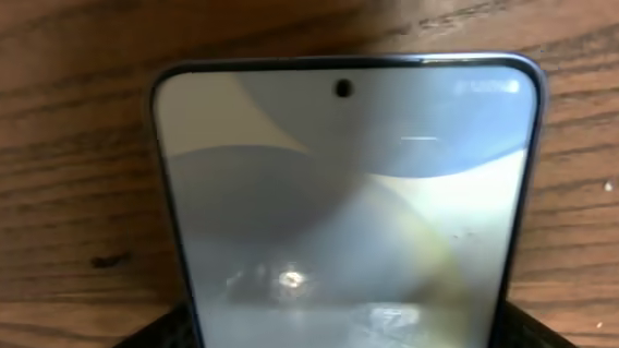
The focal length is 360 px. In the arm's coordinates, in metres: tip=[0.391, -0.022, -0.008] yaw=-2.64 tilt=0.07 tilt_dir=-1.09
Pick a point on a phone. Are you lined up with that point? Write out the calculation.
Phone: pixel (347, 162)
Where the gripper would land: (328, 322)
Error right in the picture ~ 0.003 m
Error up in the picture ~ 0.047 m
Picture right, in the arm's axes = (cos(yaw), sin(yaw)) = (cos(-2.64), sin(-2.64)) = (-0.877, -0.481)
Picture up, in the arm's axes = (-sin(yaw), cos(yaw)) = (0.481, -0.877)
Move = error right * picture right + error up * picture up = 0.003 * (-0.877, -0.481) + 0.047 * (0.481, -0.877) = (0.020, -0.043) m
Target = tip + move = (0.391, -0.022) + (0.020, -0.043) = (0.411, -0.065) m
Distance to move = sqrt(0.020**2 + (-0.043)**2) = 0.047 m
Lined up (within 0.02 m)? 0.047 >= 0.02, so no
